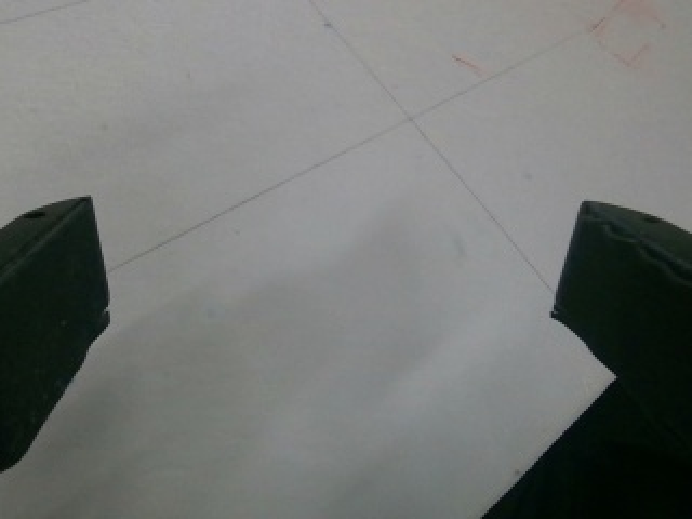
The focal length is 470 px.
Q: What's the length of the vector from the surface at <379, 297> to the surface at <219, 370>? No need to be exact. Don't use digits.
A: Five centimetres.
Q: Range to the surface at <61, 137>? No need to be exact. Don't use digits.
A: Thirteen centimetres.
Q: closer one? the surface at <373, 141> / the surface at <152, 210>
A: The surface at <152, 210>.
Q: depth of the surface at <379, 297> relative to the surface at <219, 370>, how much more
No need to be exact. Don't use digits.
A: Two centimetres.
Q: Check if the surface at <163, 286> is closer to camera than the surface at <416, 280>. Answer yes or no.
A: Yes.
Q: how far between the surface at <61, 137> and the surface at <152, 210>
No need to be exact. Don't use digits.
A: Four centimetres.
